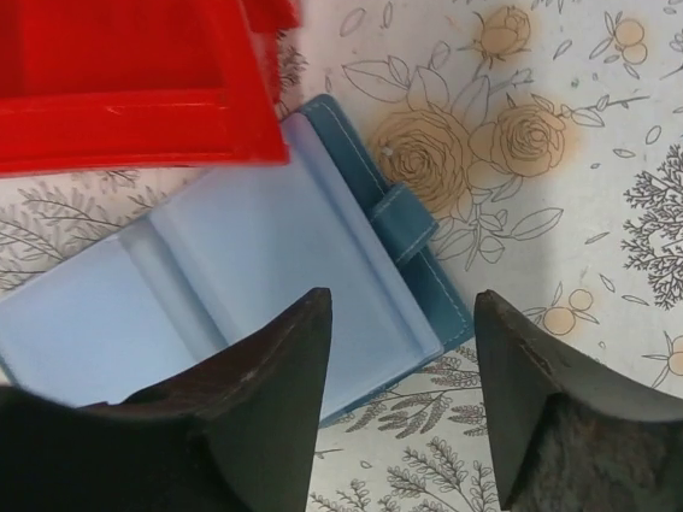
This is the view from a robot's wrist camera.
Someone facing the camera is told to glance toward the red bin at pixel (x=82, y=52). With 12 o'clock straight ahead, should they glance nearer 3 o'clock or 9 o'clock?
3 o'clock
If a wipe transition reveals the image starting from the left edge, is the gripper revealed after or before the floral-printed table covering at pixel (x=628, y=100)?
before
